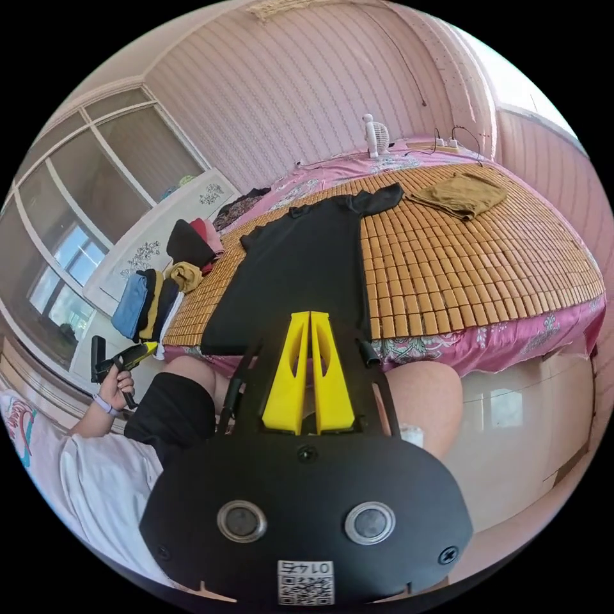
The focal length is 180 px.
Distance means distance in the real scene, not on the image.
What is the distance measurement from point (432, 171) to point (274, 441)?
100.4cm

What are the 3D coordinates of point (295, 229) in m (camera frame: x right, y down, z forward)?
(-0.050, -0.322, 0.652)

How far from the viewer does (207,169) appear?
1548 millimetres

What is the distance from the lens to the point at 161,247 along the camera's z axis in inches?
42.66

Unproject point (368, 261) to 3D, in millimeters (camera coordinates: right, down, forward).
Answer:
(139, -118, 397)

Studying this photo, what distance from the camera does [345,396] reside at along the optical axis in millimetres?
65

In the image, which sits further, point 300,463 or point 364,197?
point 364,197

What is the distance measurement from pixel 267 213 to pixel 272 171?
4.028 ft

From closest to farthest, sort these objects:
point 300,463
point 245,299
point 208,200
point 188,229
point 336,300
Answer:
point 300,463
point 336,300
point 245,299
point 188,229
point 208,200

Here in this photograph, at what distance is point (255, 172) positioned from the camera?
167.3 centimetres

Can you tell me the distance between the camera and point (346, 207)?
1.904 ft

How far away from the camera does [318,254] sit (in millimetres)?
495

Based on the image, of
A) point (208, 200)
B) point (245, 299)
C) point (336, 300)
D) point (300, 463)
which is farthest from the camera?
point (208, 200)

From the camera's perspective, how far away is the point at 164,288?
696mm

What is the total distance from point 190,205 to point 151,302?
1.262 metres

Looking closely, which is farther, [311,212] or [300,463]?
[311,212]

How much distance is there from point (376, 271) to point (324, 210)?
1.385ft

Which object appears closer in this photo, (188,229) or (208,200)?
(188,229)

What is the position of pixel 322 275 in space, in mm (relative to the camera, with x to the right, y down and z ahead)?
(35, -90, 436)

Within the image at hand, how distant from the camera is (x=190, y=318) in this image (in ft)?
2.113

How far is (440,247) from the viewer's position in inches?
12.95

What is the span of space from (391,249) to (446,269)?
0.459ft

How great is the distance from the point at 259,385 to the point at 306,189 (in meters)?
1.185
